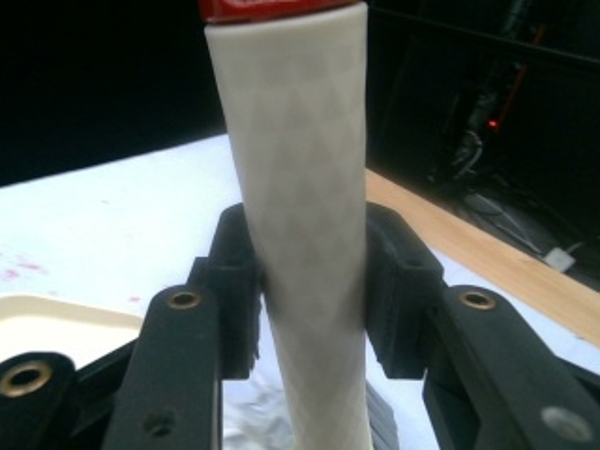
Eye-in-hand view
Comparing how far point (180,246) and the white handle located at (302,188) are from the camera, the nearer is the white handle located at (302,188).
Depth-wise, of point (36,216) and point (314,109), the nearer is point (314,109).
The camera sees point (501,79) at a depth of 1668 millimetres.
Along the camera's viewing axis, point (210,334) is 62 millimetres out.
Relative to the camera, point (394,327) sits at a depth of 80 millimetres.
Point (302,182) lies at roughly 72 millimetres from the camera.
